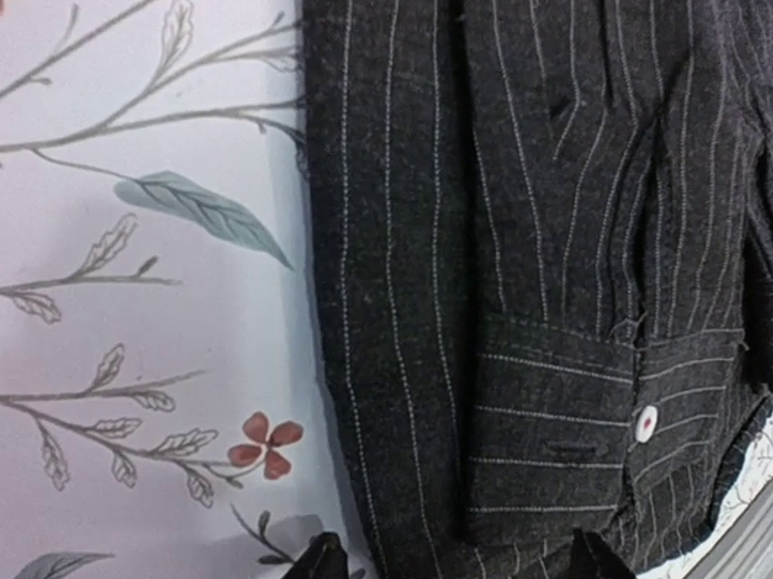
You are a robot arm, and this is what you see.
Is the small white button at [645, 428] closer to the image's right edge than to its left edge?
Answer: Yes
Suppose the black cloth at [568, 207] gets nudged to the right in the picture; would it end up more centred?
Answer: No
